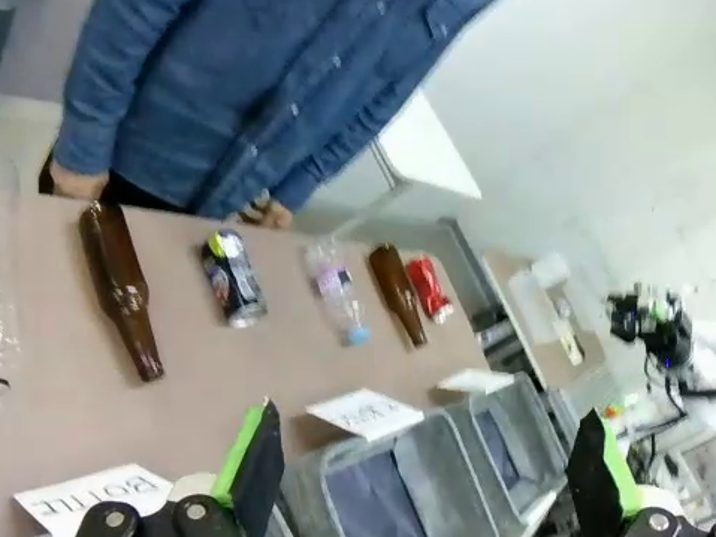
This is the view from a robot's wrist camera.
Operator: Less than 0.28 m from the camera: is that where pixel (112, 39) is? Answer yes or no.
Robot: No.
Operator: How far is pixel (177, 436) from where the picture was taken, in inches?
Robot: 20.5 in.
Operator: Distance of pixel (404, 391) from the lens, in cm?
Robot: 86.1 cm.
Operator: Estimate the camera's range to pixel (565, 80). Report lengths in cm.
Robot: 294.6 cm.
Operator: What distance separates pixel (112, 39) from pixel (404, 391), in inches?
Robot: 26.2 in.
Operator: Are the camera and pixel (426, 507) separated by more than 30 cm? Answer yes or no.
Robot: Yes.
